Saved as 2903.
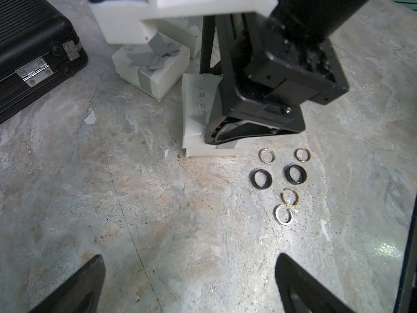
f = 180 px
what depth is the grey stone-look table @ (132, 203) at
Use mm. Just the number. 191
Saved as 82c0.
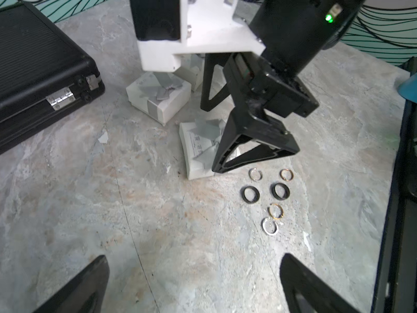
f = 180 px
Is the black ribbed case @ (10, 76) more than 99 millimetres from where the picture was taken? yes
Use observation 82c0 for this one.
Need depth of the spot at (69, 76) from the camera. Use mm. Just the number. 235
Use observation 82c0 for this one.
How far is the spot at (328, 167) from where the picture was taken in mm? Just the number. 296
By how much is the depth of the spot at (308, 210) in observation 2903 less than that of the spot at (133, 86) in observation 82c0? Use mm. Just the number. 45
